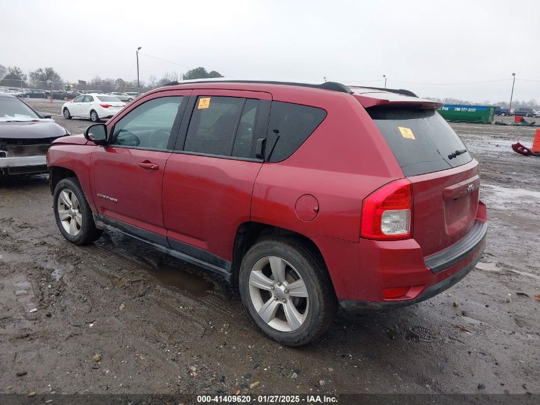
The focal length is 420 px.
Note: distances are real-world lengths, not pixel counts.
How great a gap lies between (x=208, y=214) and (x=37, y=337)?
155 centimetres

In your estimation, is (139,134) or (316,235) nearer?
(316,235)

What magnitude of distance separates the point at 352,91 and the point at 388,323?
1927mm

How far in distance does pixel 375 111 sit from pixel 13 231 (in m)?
4.81

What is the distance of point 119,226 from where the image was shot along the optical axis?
169 inches

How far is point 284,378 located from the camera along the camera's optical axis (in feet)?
9.12

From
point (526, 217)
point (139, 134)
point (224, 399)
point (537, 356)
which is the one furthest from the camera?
point (526, 217)

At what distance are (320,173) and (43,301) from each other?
2665 millimetres

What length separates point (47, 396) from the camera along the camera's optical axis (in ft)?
8.30

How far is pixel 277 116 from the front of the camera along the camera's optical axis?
3.12 metres

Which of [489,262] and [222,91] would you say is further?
[489,262]

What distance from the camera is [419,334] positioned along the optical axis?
3.38 metres

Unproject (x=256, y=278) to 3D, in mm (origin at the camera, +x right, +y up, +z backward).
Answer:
(-99, -576, -3182)

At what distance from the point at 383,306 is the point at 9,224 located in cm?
514

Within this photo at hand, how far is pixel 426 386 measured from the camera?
108 inches

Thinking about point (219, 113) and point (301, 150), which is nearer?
point (301, 150)

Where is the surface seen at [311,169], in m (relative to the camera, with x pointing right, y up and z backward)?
(0.28, 0.22, -2.81)

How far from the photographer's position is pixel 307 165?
9.32 ft

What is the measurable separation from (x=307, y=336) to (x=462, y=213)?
1.47 meters

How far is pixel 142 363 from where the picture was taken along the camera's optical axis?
9.40ft

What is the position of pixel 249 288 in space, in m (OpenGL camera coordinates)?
(-0.16, -0.66, -3.24)

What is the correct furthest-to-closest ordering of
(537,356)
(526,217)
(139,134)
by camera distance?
1. (526,217)
2. (139,134)
3. (537,356)

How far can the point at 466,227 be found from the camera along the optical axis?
3.20 meters
